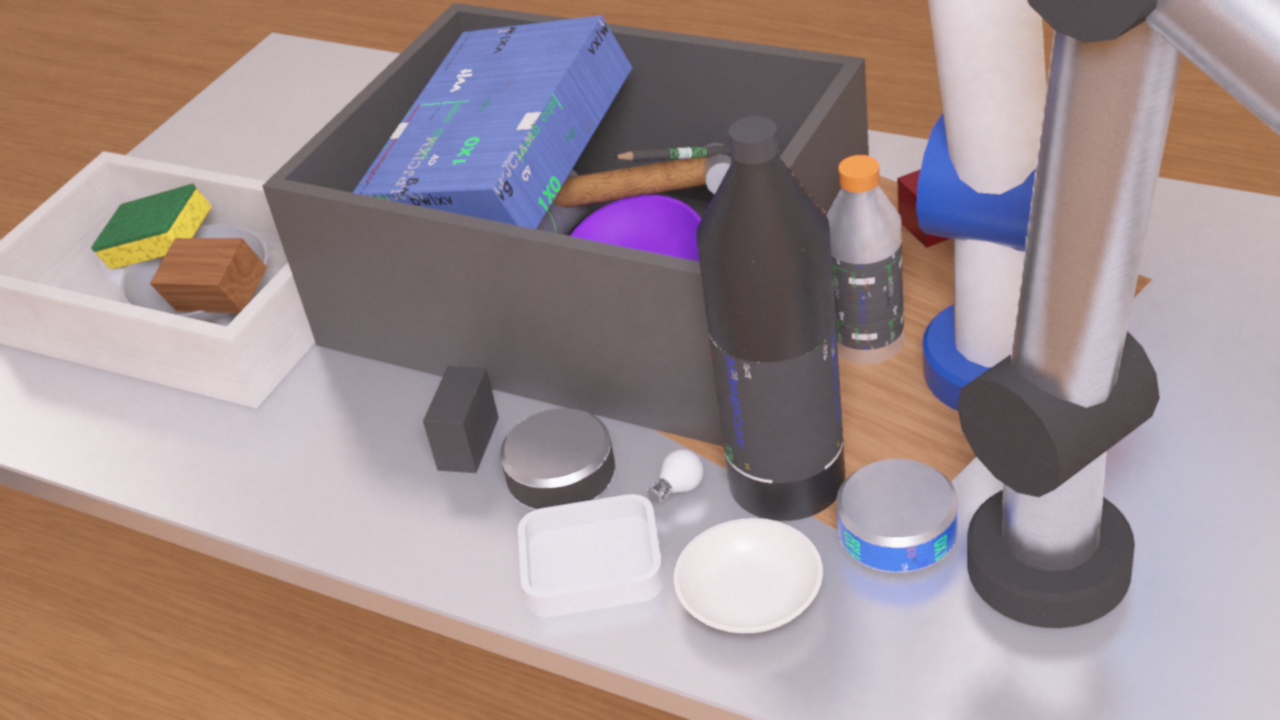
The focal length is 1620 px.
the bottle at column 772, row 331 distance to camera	1.1 metres.
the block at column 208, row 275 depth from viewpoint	1.4 metres.
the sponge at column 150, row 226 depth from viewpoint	1.4 metres.
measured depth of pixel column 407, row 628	2.2 metres.
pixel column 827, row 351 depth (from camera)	1.1 metres.
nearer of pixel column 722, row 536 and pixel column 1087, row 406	Pixel column 1087, row 406.
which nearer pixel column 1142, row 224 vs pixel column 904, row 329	Pixel column 1142, row 224.
